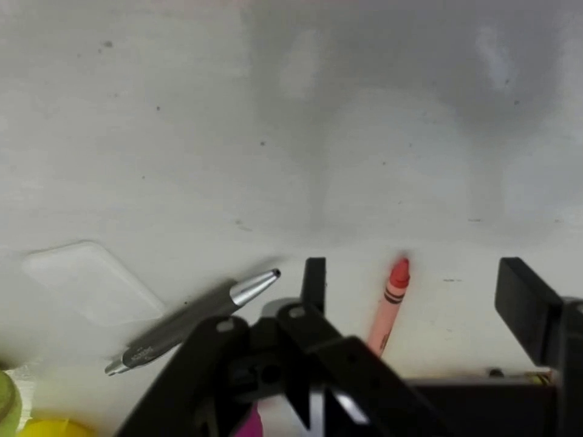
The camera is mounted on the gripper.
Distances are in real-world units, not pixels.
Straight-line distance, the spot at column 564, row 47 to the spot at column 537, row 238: 8 centimetres.
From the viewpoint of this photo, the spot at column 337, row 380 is 9 centimetres away.
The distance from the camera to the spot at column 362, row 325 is 22 centimetres.
